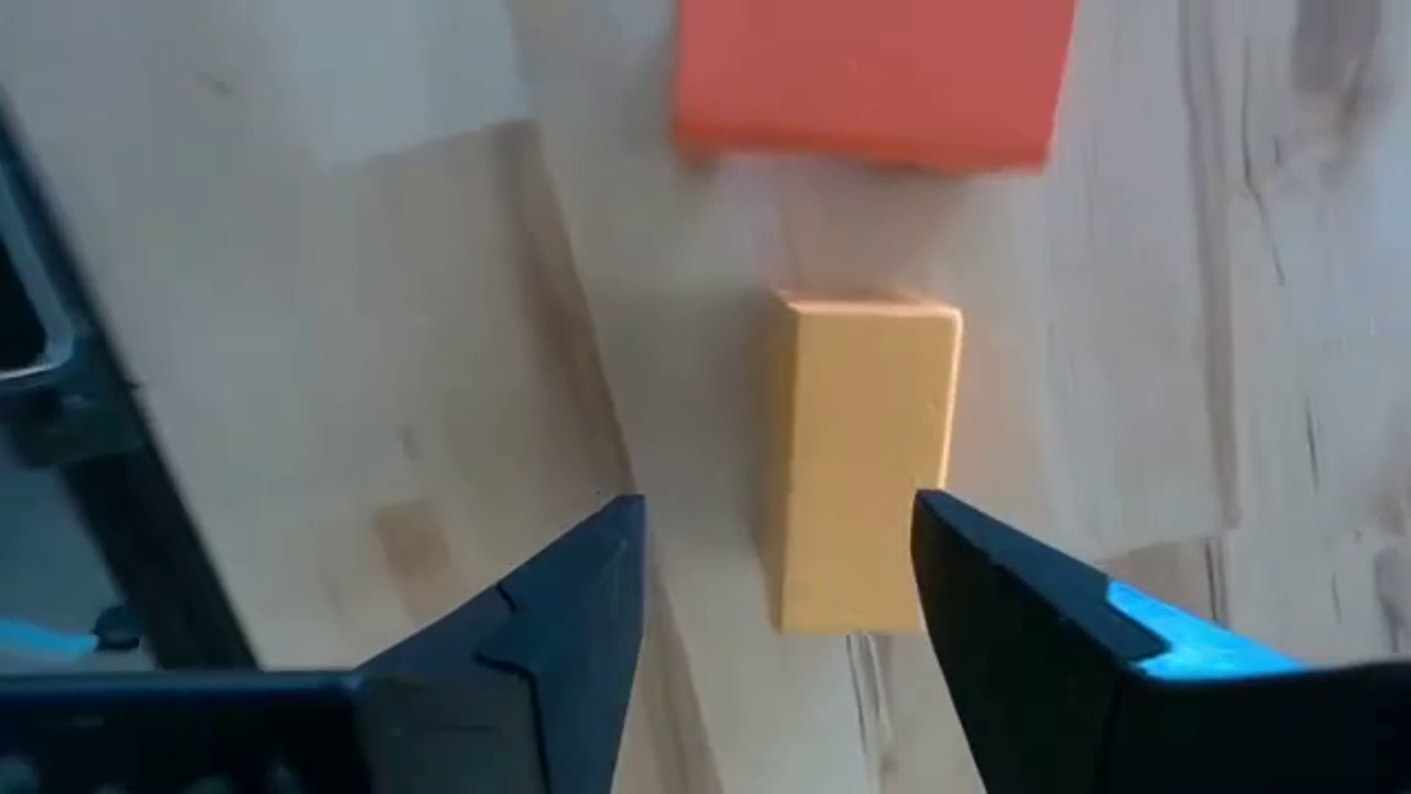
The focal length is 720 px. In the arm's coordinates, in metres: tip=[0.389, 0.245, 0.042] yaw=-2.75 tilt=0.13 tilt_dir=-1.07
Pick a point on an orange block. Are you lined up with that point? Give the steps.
Orange block: at (860, 451)
Going straight down, the gripper lands at: (780, 488)
Offset right in the image ≈ 0.014 m
Offset up in the image ≈ 0.007 m
Image right, in the arm's axes = (cos(yaw), sin(yaw)) = (cos(-2.75), sin(-2.75)) = (-0.924, -0.382)
Image up, in the arm's axes = (-sin(yaw), cos(yaw)) = (0.382, -0.924)
Move = offset right × image right + offset up × image up = 0.014 × (-0.924, -0.382) + 0.007 × (0.382, -0.924) = (-0.010, -0.012) m
New position = tip + move = (0.389, 0.245) + (-0.010, -0.012) = (0.379, 0.233) m
Distance to move = √((-0.010)² + (-0.012)²) = 0.016 m
Lined up (within 0.02 m)? 0.016 < 0.02, so yes
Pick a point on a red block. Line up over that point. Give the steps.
Red block: at (871, 78)
Going straight down, the gripper lands at: (780, 488)
Offset right in the image ≈ 0.014 m
Offset up in the image ≈ 0.067 m
Image right, in the arm's axes = (cos(yaw), sin(yaw)) = (cos(-2.75), sin(-2.75)) = (-0.924, -0.382)
Image up, in the arm's axes = (-sin(yaw), cos(yaw)) = (0.382, -0.924)
Move = offset right × image right + offset up × image up = 0.014 × (-0.924, -0.382) + 0.067 × (0.382, -0.924) = (0.013, -0.067) m
New position = tip + move = (0.389, 0.245) + (0.013, -0.067) = (0.402, 0.178) m
Distance to move = √(0.013² + (-0.067)²) = 0.068 m
Lined up before the move (within 0.02 m)? 0.068 ≥ 0.02, so no
